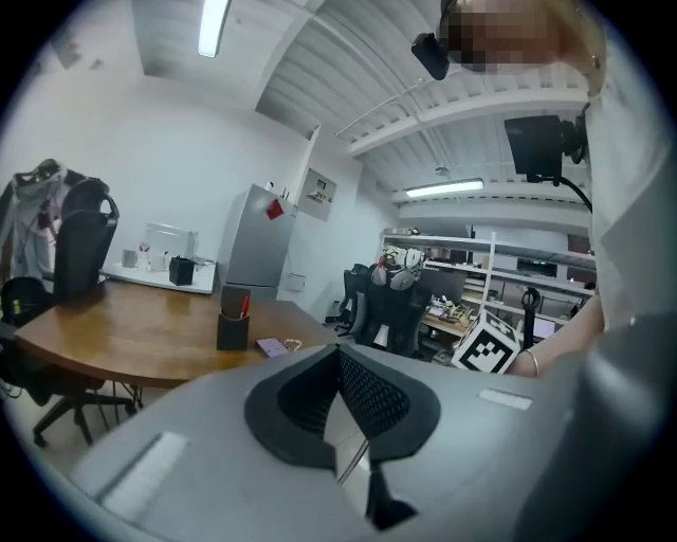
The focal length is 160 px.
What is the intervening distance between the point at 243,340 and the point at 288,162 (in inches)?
86.75

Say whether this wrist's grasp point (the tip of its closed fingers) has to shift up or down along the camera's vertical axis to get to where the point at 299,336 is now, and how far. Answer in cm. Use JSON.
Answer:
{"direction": "down", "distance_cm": 19.5}

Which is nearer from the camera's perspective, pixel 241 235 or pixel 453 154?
pixel 241 235

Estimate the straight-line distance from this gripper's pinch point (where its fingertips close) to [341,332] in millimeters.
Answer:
2509

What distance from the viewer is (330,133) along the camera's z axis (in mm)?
1955

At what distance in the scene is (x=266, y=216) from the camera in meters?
1.28

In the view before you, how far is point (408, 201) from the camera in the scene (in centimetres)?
355.8

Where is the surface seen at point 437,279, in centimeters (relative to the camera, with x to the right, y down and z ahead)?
(137.7, 16.3, 202.5)

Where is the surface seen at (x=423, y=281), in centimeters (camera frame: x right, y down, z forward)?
(123.8, 18.6, 216.9)

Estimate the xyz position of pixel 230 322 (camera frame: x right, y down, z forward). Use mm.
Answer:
(-280, 139, 354)

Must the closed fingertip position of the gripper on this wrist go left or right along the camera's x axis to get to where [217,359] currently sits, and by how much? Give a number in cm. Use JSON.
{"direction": "left", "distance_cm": 29.8}

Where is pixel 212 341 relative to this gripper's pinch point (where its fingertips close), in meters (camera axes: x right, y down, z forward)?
(-0.359, 0.149, 0.241)

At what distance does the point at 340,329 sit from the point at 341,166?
2.57 meters

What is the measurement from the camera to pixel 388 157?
2.29 metres

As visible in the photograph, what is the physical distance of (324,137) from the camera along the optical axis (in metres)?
1.91

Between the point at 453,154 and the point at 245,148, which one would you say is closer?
the point at 245,148

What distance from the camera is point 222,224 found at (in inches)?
59.04

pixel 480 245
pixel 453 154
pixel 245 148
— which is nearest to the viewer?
pixel 245 148

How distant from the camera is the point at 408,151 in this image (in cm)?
203.4

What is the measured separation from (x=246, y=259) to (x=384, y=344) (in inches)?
50.84

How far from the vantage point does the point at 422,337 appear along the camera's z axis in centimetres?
123.5

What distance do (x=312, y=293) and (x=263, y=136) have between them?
7.248 feet

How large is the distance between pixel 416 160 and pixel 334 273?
2287 mm

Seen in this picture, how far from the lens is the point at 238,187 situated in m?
1.53

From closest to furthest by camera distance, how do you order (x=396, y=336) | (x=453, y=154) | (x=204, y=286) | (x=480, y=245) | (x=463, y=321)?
(x=204, y=286) < (x=396, y=336) < (x=463, y=321) < (x=453, y=154) < (x=480, y=245)

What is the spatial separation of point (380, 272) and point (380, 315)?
1.252ft

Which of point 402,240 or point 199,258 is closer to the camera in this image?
point 199,258
